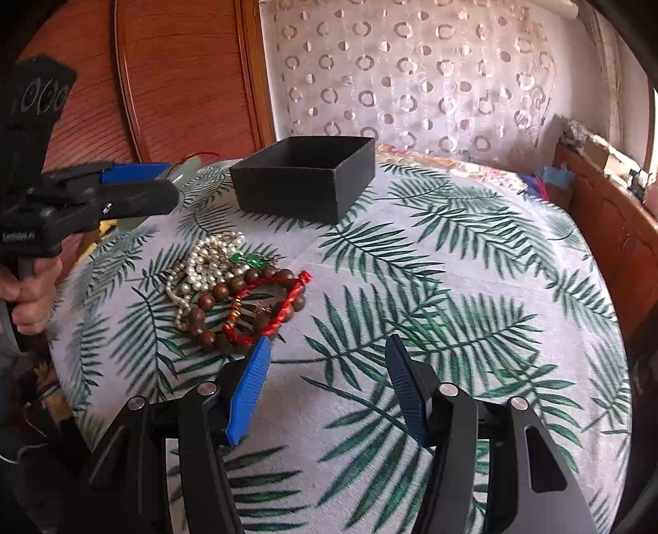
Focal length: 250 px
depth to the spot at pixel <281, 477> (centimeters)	9.4
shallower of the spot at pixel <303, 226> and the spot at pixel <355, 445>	spot at pixel <355, 445>
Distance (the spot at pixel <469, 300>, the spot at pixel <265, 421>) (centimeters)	15.4
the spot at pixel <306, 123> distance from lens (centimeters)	200.1
